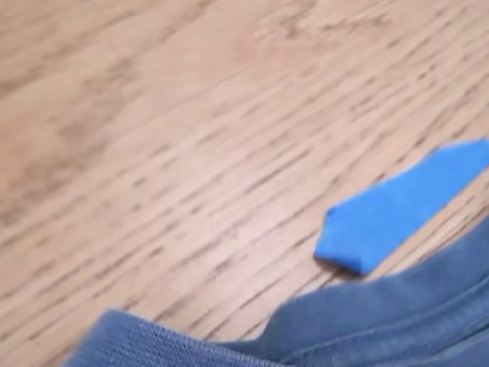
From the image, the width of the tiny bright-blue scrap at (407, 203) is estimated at 1.7 cm.
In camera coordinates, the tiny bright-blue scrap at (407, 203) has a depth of 13.3 cm.
